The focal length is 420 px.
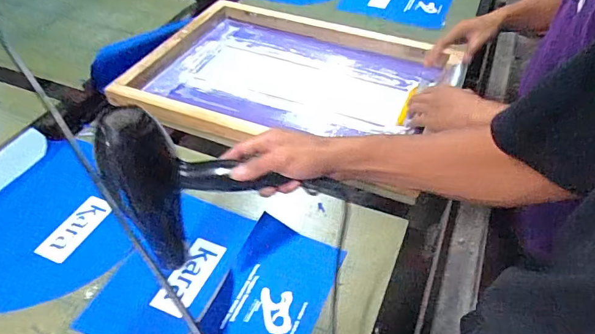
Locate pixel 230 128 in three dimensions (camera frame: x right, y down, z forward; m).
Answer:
(-0.126, -0.072, 0.791)

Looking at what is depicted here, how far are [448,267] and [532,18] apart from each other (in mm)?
553

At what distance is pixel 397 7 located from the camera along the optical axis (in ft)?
4.025

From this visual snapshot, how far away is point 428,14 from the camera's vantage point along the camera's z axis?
120.7 centimetres

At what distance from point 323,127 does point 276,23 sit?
0.383 meters

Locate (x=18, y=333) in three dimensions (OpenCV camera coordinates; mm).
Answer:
(-361, 216, 549)

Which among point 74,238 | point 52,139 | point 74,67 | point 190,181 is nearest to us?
point 190,181

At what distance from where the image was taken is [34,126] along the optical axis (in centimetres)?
83.1

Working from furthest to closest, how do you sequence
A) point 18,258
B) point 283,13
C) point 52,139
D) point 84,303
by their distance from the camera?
point 283,13, point 52,139, point 18,258, point 84,303

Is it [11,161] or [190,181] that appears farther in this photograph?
[11,161]

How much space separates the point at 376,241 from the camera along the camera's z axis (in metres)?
0.653

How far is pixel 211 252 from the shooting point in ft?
2.101

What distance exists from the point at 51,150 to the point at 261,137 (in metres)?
0.571

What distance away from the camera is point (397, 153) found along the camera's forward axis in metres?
0.438

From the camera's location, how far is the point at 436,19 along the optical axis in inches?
47.41

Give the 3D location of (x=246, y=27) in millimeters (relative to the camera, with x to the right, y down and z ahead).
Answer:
(-126, -345, 1046)

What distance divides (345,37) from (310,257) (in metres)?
0.623

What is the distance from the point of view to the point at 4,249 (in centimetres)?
75.1

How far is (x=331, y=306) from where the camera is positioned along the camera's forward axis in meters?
0.576

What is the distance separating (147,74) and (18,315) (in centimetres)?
54.3

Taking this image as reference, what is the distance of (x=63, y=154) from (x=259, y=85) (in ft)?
1.389

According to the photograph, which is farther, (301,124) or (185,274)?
(301,124)

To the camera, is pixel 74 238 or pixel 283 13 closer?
pixel 74 238
